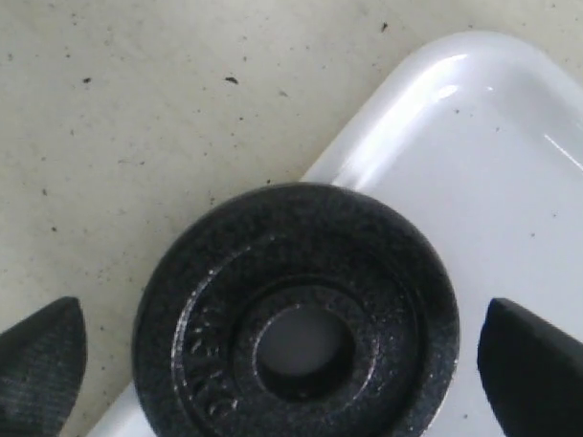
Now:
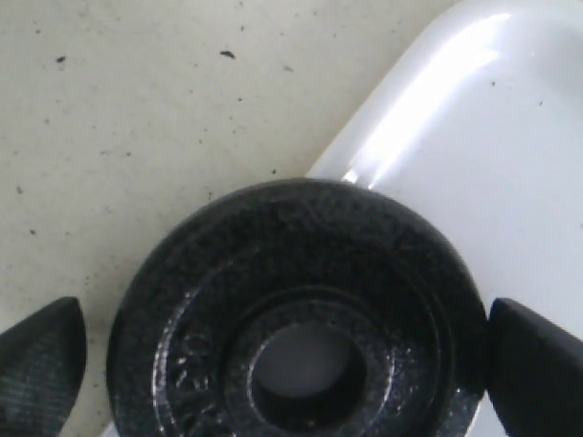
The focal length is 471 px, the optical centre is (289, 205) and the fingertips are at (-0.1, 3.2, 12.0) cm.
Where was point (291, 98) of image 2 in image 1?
[285, 119]
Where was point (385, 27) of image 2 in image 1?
[367, 61]
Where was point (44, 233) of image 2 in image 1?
[64, 230]
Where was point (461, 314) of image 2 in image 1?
[438, 308]
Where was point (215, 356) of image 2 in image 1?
[228, 328]
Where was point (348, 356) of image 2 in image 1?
[340, 339]
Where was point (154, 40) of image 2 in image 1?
[169, 66]
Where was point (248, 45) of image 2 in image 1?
[249, 73]
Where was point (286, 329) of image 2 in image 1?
[290, 309]
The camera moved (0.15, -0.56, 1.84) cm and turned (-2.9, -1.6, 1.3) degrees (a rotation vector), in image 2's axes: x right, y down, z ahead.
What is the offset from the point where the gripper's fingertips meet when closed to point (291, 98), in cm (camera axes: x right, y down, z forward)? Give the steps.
In image 1: (285, 119)
Lens distortion: small
With the camera's turn undone = (285, 119) rotated by (2.9, 1.6, -1.3) degrees = (296, 94)
Parallax in x = 296 - 291 = 5 px, too small to triangulate
Estimated depth ≈ 12.3 cm
Right of the camera = (x - centre x) × depth / focal length = (291 - 289) × 12.3 / 471 = 0.1 cm
Down from the camera = (y - centre y) × depth / focal length = (98 - 205) × 12.3 / 471 = -2.8 cm
Offset = (right, down, depth) - fingertips = (0.1, -2.8, 12.3) - (-0.1, 3.2, 12.0) = (0.2, -6.0, 0.3) cm
Between the fingers? no
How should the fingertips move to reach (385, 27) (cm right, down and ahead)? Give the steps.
In image 1: (367, 61)
Lens distortion: small
With the camera's turn undone = (367, 61) rotated by (2.9, 1.6, -1.3) degrees = (378, 32)
Parallax in x = 378 - 385 = -7 px, too small to triangulate
Estimated depth ≈ 12.1 cm
Right of the camera = (x - centre x) × depth / focal length = (385 - 289) × 12.1 / 471 = 2.5 cm
Down from the camera = (y - centre y) × depth / focal length = (27 - 205) × 12.1 / 471 = -4.6 cm
Offset = (right, down, depth) - fingertips = (2.5, -4.6, 12.1) - (-0.1, 3.2, 12.0) = (2.6, -7.8, 0.1) cm
Between the fingers? no
